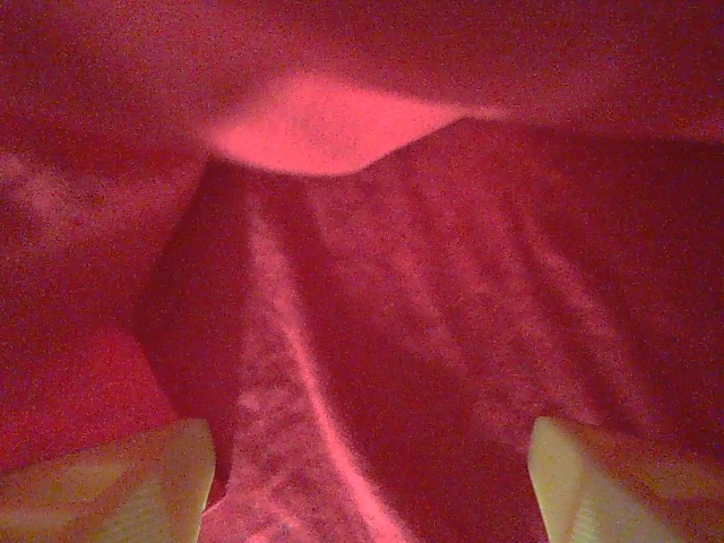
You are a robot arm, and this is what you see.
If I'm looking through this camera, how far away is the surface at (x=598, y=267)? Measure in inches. Roughly 7.5 in.
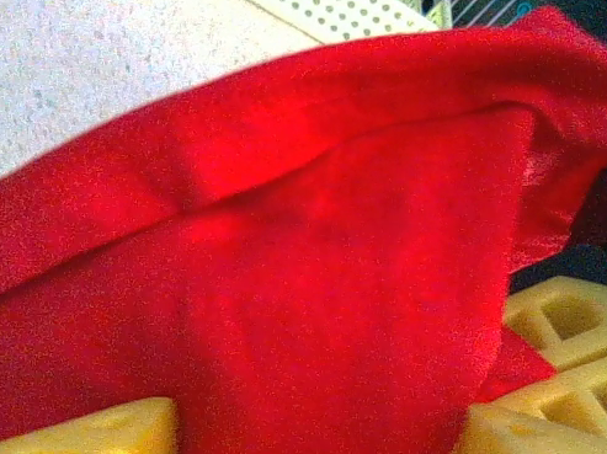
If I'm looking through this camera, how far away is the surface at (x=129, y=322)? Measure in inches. Roughly 3.8 in.
